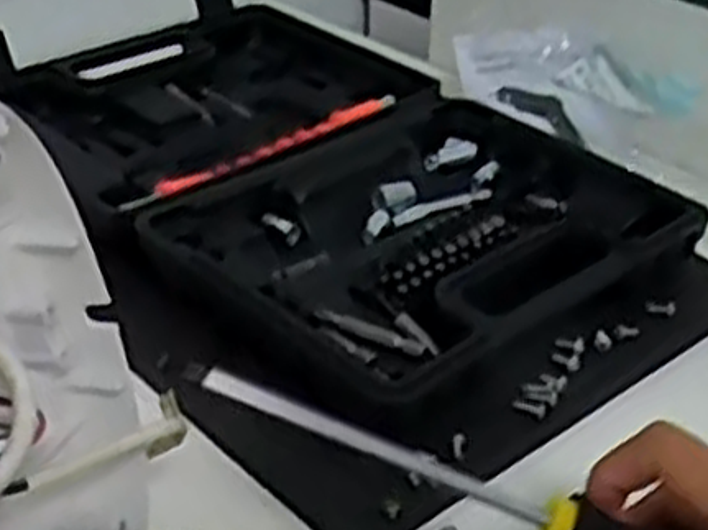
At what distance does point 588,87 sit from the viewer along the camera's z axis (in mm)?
597

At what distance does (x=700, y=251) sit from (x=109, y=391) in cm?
31.3

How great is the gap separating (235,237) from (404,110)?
13.7 centimetres

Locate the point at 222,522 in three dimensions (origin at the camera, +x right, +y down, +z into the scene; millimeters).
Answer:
(-48, 94, 423)

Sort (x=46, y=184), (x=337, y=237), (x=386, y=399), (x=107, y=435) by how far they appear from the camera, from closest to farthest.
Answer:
1. (x=46, y=184)
2. (x=107, y=435)
3. (x=386, y=399)
4. (x=337, y=237)

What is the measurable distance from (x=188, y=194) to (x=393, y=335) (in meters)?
0.136

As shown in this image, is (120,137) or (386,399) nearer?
(386,399)

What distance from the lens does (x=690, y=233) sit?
522mm

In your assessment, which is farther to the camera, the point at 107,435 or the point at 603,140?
the point at 603,140

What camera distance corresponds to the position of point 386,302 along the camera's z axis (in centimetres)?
46.2

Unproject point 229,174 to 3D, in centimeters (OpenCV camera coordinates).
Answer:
(-5.8, -4.2, 54.9)

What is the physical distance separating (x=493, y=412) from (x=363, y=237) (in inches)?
4.94

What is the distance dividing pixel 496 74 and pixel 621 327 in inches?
8.42

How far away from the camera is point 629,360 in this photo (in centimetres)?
49.0

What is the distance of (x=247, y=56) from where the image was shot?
701 millimetres

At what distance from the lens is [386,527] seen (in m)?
0.400

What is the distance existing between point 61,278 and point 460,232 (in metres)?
0.209

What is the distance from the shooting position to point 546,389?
0.452 m

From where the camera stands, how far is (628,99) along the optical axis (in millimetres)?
591

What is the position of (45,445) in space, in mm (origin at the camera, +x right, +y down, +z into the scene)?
(-93, 55, 357)

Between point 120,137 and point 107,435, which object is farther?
point 120,137

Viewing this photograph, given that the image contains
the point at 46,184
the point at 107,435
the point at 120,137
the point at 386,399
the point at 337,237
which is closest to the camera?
the point at 46,184

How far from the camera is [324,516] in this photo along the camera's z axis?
1.325 ft
